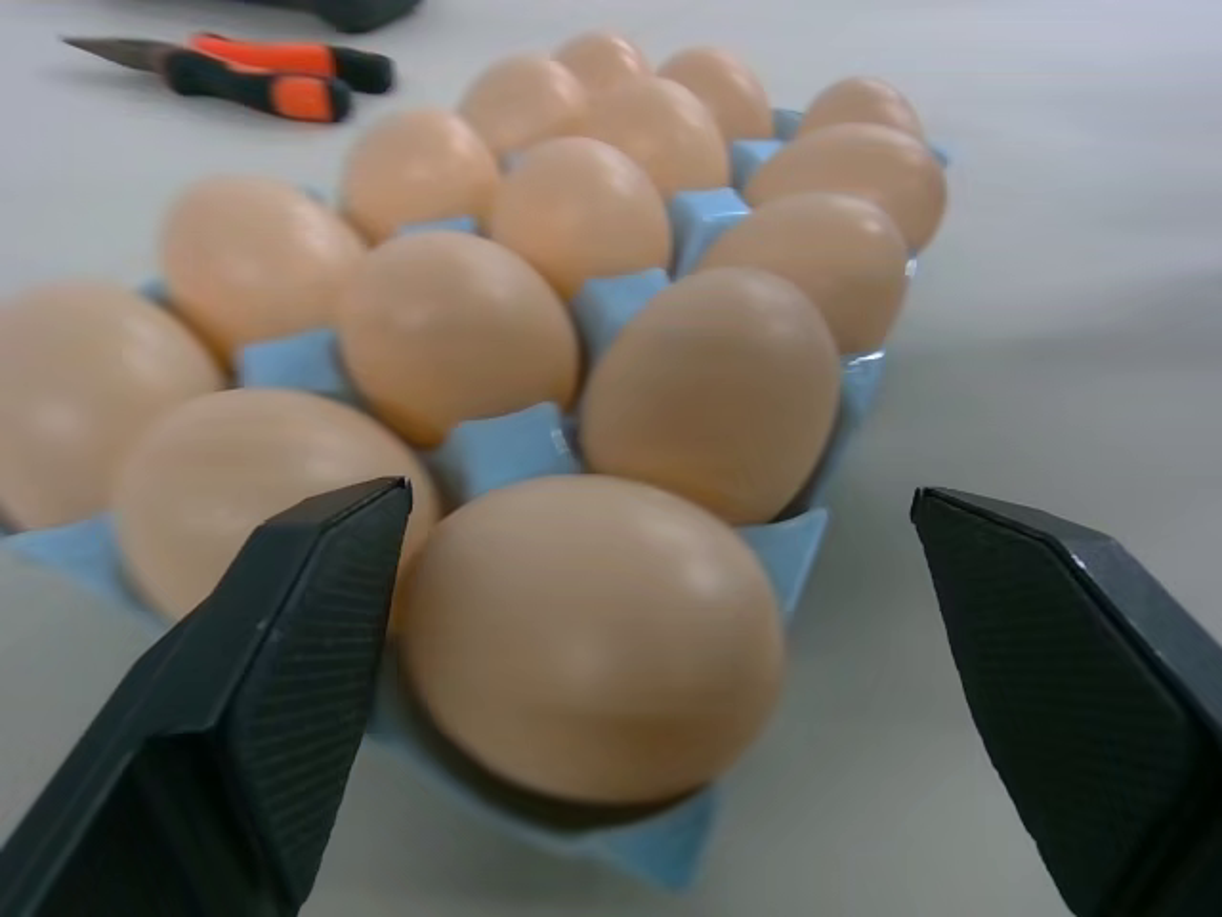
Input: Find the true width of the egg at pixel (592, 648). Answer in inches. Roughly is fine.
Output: Approximately 2in.
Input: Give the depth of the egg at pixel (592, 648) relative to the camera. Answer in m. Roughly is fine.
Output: Approximately 0.08m.
